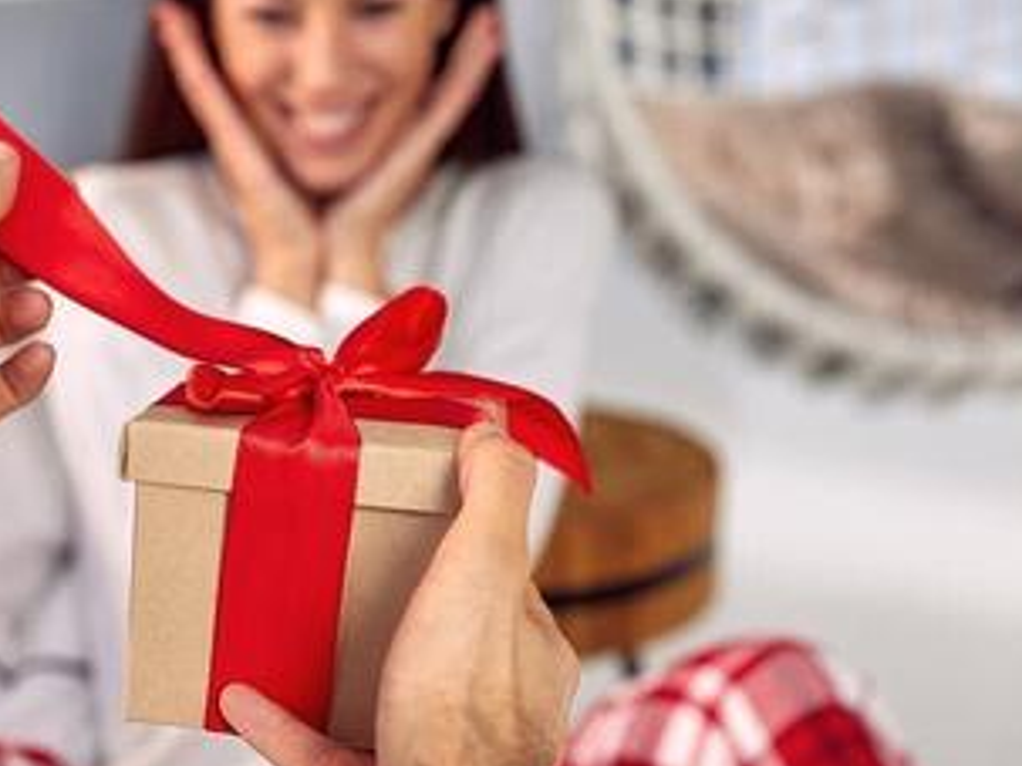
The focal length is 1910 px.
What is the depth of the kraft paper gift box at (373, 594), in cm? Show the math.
Edges: (362, 421), (362, 748)
Physical size ≈ 10.7 cm
Size in the image = 748 - 421 = 327 px
Distance = focal length · physical size / size in the image = 1910 · 10.7 / 327 = 62.5 cm
